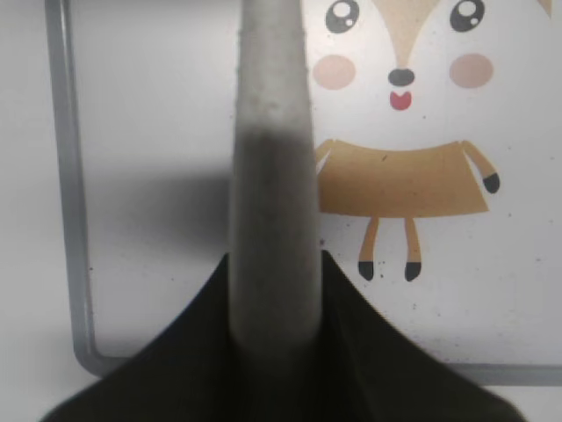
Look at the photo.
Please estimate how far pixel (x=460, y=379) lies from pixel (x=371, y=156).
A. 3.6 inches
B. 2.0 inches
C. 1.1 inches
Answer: A. 3.6 inches
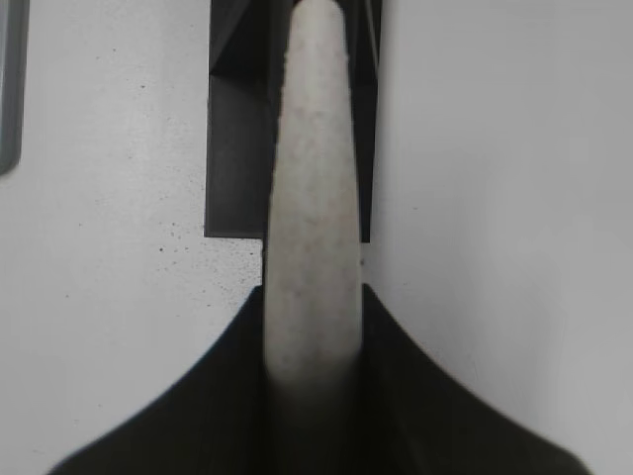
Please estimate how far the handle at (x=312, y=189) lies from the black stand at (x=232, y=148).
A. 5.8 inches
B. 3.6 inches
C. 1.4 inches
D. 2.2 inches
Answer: A. 5.8 inches
